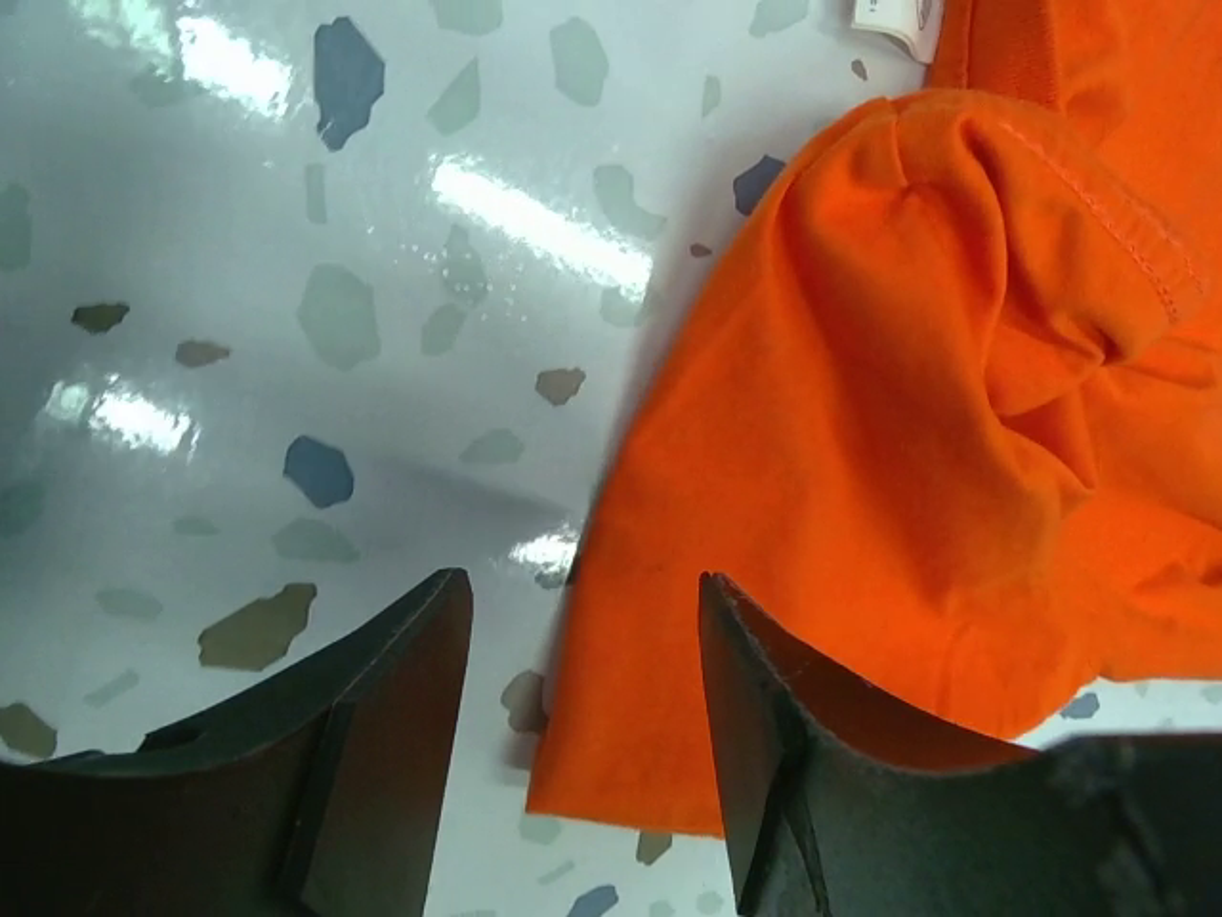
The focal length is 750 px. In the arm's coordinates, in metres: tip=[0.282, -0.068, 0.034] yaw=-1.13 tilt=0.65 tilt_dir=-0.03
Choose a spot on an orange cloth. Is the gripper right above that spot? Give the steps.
Orange cloth: pixel (930, 415)
Going straight down, the gripper lands at: (548, 541)
Gap right in the picture: about 0.077 m
Gap up in the picture: about 0.031 m
Picture right, in the arm's axes = (cos(yaw), sin(yaw)) = (cos(-1.13), sin(-1.13)) = (0.427, -0.904)
Picture up, in the arm's axes = (-sin(yaw), cos(yaw)) = (0.904, 0.427)
Move = gap right * picture right + gap up * picture up = 0.077 * (0.427, -0.904) + 0.031 * (0.904, 0.427) = (0.061, -0.056) m
Goal = tip + move = (0.282, -0.068) + (0.061, -0.056) = (0.343, -0.124) m
Length of the move = sqrt(0.061^2 + (-0.056)^2) = 0.083 m
Lined up (within 0.02 m)? 0.083 >= 0.02, so no
